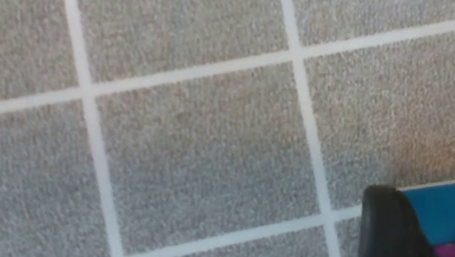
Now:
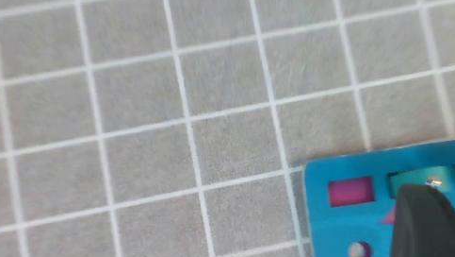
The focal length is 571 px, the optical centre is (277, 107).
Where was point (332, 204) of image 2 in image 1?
out of view
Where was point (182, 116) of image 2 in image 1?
[73, 84]
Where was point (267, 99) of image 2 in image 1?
[283, 45]
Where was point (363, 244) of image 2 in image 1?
out of view
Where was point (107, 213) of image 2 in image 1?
out of view
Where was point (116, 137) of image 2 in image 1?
out of view
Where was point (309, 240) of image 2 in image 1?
out of view
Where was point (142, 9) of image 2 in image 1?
out of view
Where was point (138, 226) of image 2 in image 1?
out of view
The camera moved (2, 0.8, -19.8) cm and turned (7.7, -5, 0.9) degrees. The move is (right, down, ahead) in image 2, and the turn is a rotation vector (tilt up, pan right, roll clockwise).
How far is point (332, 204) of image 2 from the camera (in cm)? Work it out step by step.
Same point in image 1: out of view, so can't triangulate
Depth: about 32.3 cm
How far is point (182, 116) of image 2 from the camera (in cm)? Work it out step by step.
Same point in image 1: (73, 84)
Lens distortion: small
With the camera's turn undone = (73, 84) rotated by (-7.7, 5, -0.9) degrees = (127, 163)
Parallax in x = 127 - 182 = -55 px
Pixels from centre = 127 - 277 = -150 px
Depth = (focal length * move right - pixels from centre * move ahead) / parallax = (571 * 2 - (-150) * (-19.8)) / (-55) = (1142 - 2970) / (-55) = -1828 / (-55) = 33.2 cm
